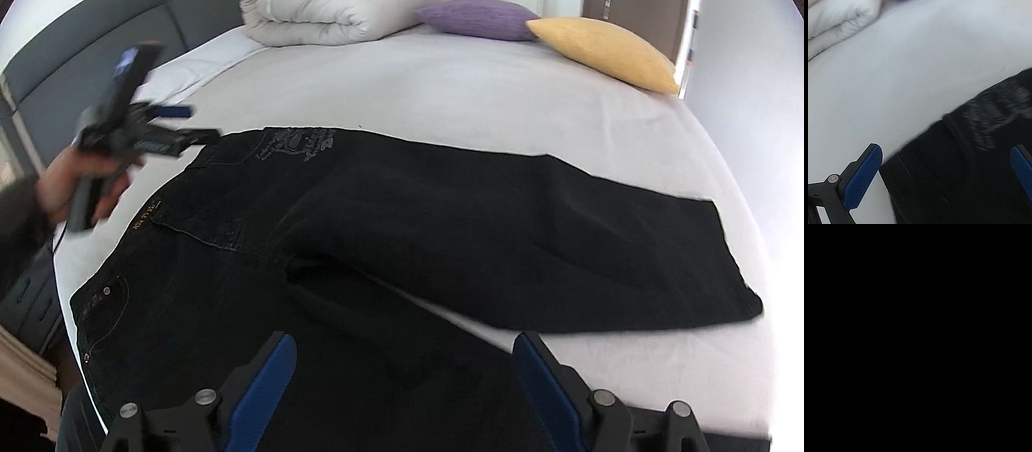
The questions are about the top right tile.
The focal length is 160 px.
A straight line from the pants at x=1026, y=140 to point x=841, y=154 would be 34 centimetres long.
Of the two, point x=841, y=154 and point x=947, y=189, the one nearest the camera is point x=947, y=189.
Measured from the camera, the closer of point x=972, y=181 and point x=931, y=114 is point x=972, y=181.
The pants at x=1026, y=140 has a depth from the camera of 18 centimetres.
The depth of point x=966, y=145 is 20 centimetres.
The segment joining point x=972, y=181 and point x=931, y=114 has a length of 14 centimetres.
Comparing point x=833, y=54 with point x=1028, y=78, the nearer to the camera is point x=1028, y=78.
